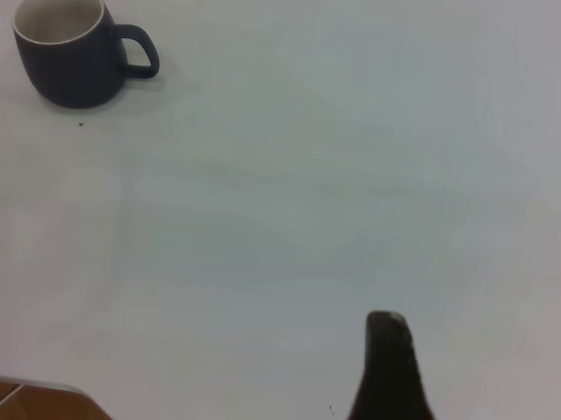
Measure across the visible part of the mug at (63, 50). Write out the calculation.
Real size ≈ 9.3 cm
Opposite edges: (25, 71), (114, 23)
Size in the image = sqrt((114 - 25)^2 + (71 - 23)^2) = 101 px
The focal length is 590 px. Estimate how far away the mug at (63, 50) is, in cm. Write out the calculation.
Depth = focal length * real size / size in the image = 590 * 9.3 / 101 = 54.3 cm
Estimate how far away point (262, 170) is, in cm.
55.4
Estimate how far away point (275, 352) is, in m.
0.47
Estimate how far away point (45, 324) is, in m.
0.47
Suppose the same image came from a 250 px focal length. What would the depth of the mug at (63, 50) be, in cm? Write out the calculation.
Depth = focal length * real size / size in the image = 250 * 9.3 / 101 = 23.0 cm
